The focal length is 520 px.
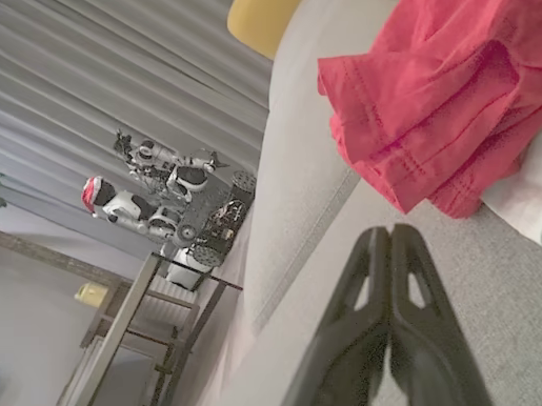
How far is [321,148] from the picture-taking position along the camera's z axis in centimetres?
74.7

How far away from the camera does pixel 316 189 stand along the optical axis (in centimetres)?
72.7

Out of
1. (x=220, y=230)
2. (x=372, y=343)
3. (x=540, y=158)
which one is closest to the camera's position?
(x=372, y=343)

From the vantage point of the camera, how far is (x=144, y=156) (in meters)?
3.741

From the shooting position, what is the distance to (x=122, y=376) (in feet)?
9.868

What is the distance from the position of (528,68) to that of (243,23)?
2.924 m

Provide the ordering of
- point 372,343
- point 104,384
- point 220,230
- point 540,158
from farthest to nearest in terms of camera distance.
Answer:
1. point 220,230
2. point 104,384
3. point 540,158
4. point 372,343

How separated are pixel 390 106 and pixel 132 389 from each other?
3.019 metres

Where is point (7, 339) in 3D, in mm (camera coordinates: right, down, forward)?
(-1451, 769, 3278)

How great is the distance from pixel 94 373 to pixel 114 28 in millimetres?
2400

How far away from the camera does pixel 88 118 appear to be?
13.393 feet

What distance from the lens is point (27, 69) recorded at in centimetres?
397.5

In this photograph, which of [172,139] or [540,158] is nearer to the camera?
[540,158]

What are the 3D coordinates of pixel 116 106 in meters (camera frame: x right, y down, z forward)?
(-1.076, -0.690, 4.034)

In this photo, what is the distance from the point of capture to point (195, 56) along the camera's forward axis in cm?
384.8

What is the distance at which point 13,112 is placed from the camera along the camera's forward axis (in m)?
4.107

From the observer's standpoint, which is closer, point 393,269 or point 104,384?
point 393,269

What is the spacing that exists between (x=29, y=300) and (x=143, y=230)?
2.673 ft

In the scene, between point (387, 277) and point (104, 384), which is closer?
point (387, 277)

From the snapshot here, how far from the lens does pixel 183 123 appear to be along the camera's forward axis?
13.310 feet

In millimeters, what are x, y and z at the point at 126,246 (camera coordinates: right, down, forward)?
(-1109, 347, 4457)

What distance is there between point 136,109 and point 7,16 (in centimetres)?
97.0
